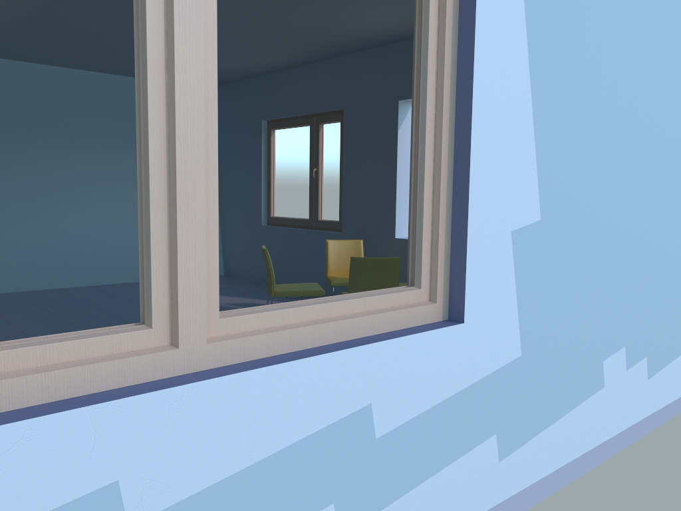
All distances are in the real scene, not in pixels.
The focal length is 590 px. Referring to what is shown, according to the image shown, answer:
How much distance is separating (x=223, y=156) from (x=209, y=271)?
21.8 feet

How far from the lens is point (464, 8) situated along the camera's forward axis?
6.11 ft

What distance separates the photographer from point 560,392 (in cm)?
241

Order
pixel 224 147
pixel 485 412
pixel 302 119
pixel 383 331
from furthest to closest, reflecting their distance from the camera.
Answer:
pixel 224 147 > pixel 302 119 > pixel 485 412 > pixel 383 331

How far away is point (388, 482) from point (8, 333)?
3962 mm

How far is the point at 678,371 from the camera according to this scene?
330 centimetres

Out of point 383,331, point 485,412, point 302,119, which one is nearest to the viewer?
point 383,331

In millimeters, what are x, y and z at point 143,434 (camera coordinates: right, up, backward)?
(-410, -374, -1231)

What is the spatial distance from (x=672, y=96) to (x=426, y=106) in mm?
1740

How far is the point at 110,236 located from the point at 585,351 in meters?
5.88

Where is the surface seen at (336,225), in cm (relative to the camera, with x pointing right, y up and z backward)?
(-5, 31, -625)

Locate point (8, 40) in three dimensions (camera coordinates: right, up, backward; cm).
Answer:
(-310, 201, -552)

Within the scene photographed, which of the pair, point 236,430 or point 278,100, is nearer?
point 236,430

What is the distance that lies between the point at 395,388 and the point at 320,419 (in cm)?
29

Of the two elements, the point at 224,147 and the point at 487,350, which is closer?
the point at 487,350

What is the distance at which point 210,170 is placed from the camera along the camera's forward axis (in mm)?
1379

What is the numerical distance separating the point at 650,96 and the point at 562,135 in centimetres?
82

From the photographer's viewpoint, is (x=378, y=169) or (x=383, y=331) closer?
(x=383, y=331)

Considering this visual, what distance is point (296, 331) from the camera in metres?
1.56

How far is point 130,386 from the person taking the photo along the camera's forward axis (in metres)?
1.26

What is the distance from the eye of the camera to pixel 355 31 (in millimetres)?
5043

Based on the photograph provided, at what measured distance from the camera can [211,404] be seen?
1330 millimetres

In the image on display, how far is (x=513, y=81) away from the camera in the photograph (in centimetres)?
199
